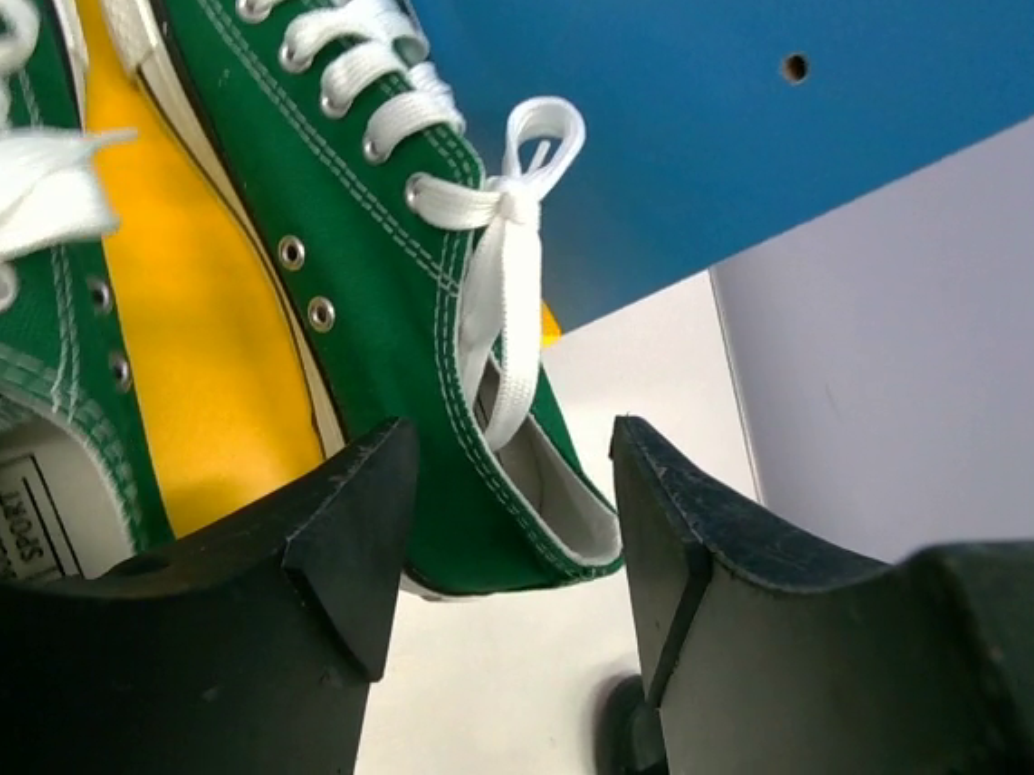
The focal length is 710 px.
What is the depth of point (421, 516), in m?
0.180
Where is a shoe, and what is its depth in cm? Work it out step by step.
Position in the image: (265, 24)
Opposite edges: (275, 279), (580, 119)
Apparent span = √((580 - 275)² + (279 - 119)²) = 344 px
Physical span ≈ 9.0 cm
Depth = focal length × physical span / apparent span = 710 × 9.0 / 344 = 18.6 cm
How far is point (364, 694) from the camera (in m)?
0.109
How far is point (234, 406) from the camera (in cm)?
19.4
